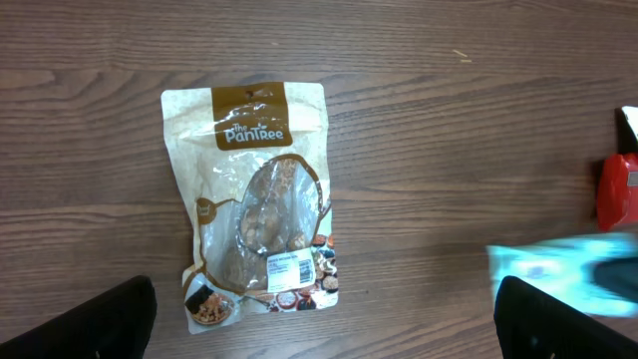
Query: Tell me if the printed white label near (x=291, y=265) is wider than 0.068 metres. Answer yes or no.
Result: no
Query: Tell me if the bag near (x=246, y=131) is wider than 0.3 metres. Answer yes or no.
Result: no
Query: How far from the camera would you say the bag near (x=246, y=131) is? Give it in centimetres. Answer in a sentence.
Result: The bag near (x=246, y=131) lies at roughly 29.5 centimetres from the camera.
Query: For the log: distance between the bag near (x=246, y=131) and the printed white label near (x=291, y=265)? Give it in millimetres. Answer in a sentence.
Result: The estimated distance from the printed white label near (x=291, y=265) to the bag near (x=246, y=131) is 134 millimetres.
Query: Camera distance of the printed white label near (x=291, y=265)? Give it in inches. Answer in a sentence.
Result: The distance between the lens and the printed white label near (x=291, y=265) is 12.3 inches.
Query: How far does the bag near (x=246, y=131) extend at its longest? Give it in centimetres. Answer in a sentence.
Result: The actual length of the bag near (x=246, y=131) is close to 21.6 centimetres.
